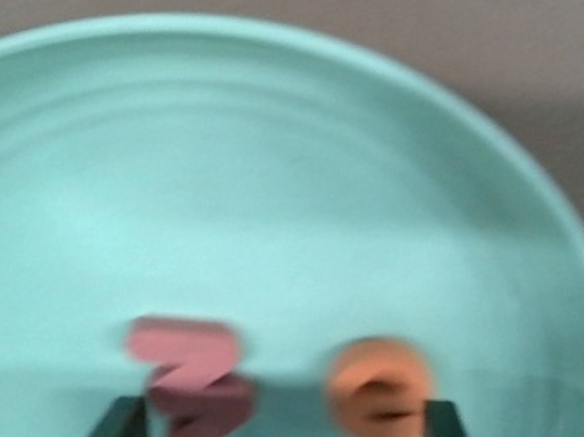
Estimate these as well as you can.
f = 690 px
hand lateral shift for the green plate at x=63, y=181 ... 47 mm to the left
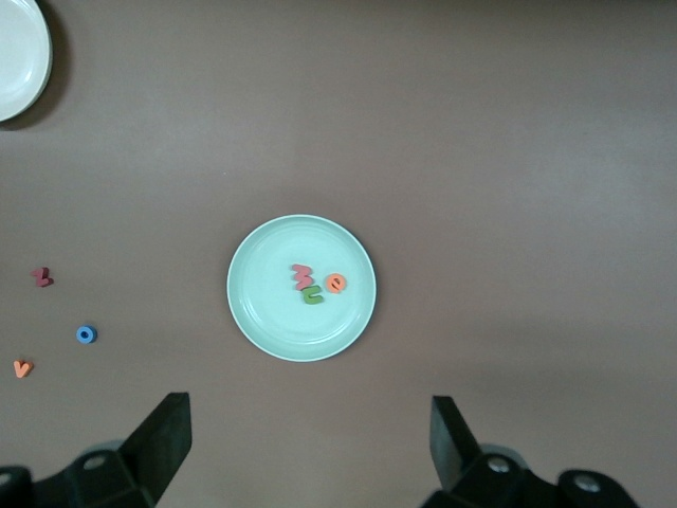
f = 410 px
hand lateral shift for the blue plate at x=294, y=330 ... 50 mm to the left
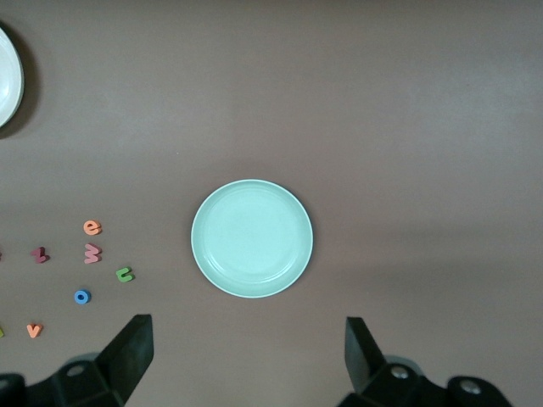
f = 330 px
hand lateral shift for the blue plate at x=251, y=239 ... 23 mm to the left
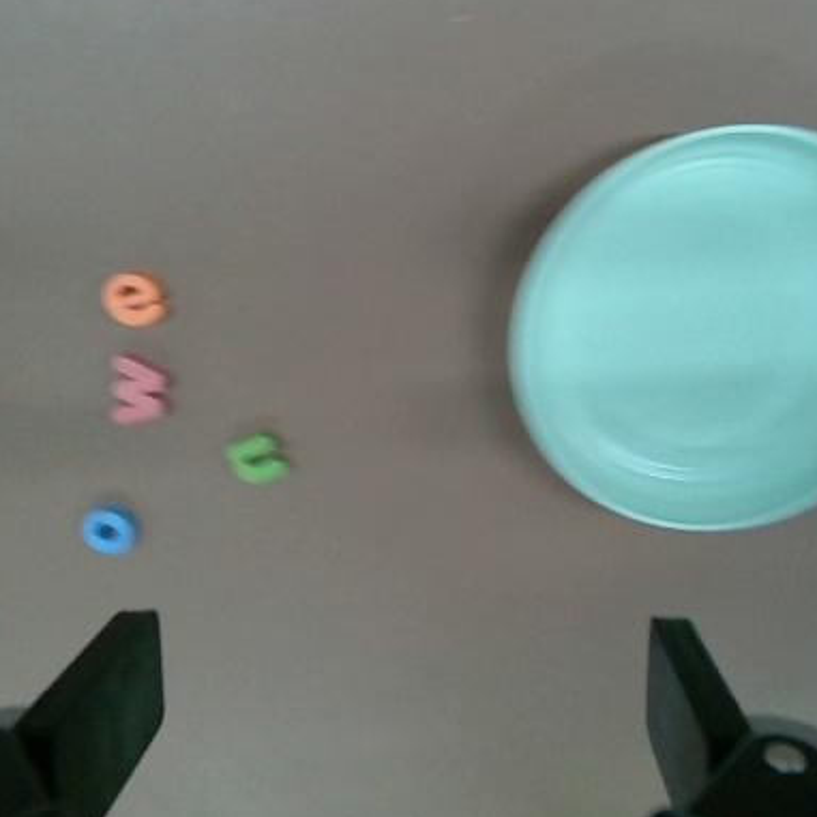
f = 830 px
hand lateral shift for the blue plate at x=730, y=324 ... 141 mm to the right
